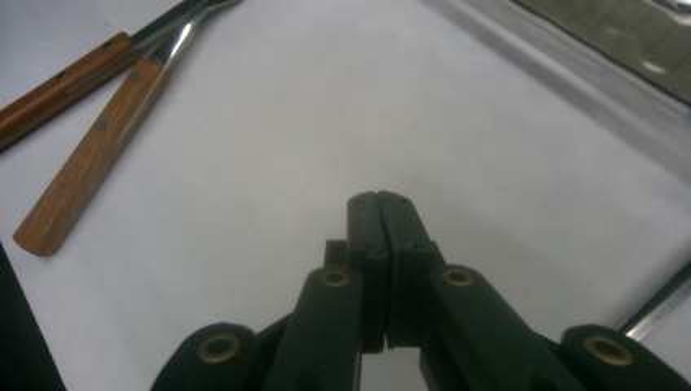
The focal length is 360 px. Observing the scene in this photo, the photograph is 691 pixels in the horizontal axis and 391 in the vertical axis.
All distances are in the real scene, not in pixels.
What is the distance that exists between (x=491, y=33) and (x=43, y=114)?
215mm

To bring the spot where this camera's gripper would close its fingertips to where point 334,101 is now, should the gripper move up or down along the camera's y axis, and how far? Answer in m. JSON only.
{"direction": "up", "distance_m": 0.048}

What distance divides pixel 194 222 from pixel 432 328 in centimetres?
11.5

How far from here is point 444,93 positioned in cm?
14.8

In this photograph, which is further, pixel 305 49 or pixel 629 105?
pixel 305 49

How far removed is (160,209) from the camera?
15.3 centimetres

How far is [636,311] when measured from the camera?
0.12 metres

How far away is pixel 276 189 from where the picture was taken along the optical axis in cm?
14.7

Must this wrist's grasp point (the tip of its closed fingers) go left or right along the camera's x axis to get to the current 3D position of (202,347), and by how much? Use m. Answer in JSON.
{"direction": "left", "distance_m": 0.030}

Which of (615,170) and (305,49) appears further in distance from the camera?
(305,49)

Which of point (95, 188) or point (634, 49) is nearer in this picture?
point (634, 49)

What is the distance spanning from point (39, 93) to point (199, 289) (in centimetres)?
12.9

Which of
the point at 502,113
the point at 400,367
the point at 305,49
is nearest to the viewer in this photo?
the point at 400,367

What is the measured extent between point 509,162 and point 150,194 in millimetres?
151

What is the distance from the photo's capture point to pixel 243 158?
0.15 meters

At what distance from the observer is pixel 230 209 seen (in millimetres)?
148

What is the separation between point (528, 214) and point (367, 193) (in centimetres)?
6.2

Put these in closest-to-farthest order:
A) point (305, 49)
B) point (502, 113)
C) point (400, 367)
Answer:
point (400, 367), point (502, 113), point (305, 49)

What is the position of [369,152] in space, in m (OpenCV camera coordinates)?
(0.010, -0.018, 0.146)

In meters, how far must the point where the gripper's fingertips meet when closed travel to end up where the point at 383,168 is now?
0.04

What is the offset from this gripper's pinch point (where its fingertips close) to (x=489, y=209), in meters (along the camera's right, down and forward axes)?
(0.045, -0.001, 0.019)

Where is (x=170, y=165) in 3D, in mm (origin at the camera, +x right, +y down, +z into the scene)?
(-79, -14, 159)

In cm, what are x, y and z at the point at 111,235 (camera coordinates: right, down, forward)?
(-10.2, 1.7, 15.3)

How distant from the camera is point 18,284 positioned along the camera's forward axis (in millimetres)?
154

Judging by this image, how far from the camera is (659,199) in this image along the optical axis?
0.405 ft

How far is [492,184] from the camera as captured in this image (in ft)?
0.44
